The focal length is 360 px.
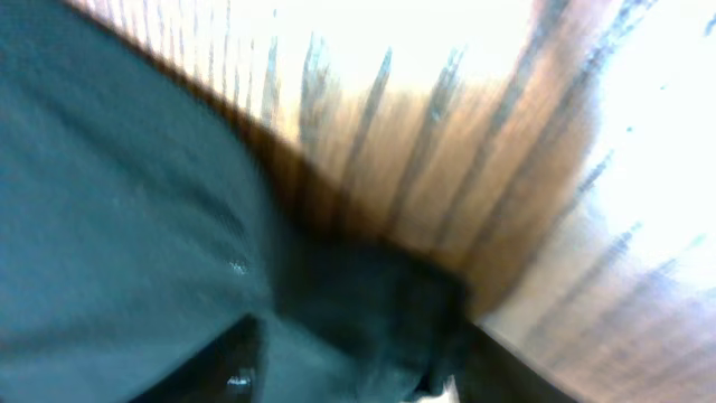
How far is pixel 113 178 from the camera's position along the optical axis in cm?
9.8

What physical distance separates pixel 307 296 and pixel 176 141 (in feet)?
0.156

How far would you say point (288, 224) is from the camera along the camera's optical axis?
87 millimetres

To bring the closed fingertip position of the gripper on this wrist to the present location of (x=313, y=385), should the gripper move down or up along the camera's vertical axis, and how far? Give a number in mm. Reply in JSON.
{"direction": "down", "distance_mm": 23}

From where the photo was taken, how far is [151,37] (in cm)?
7.2

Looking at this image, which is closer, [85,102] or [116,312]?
[85,102]

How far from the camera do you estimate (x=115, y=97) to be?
8.2cm

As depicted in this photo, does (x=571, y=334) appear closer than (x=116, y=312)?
Yes

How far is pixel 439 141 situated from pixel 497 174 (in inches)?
0.49

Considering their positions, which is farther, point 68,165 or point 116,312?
point 116,312

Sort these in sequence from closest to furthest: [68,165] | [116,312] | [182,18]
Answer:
[182,18] < [68,165] < [116,312]

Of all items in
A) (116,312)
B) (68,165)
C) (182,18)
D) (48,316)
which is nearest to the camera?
(182,18)

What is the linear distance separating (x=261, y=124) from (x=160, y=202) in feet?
0.139

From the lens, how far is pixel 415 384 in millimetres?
93

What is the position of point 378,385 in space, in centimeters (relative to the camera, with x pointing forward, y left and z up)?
(9.4, -0.6, -4.8)

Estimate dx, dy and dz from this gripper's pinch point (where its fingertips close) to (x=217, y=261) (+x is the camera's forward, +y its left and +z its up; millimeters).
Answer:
(9, 39, 17)

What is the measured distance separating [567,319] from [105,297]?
0.160 m

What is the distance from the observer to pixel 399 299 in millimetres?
85

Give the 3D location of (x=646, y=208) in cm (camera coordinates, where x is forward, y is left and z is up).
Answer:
(6.3, -5.1, -0.2)

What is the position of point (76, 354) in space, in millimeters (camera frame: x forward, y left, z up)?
(187, 145, -80)

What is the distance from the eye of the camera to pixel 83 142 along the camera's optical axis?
9.4cm

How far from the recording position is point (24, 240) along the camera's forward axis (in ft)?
0.452

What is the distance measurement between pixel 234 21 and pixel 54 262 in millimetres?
133

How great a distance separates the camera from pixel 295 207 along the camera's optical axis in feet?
0.285

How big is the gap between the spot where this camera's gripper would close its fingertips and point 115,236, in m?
0.082

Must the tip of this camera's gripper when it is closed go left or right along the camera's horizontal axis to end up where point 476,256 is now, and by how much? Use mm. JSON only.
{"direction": "right", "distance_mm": 27}
